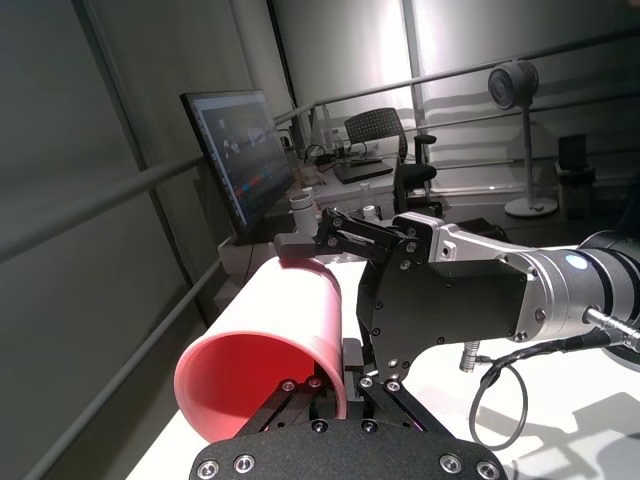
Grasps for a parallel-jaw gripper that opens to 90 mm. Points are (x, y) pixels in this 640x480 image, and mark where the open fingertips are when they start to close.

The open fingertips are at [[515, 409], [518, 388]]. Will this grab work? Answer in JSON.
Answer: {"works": true}

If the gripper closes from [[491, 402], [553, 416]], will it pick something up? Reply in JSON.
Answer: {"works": true}

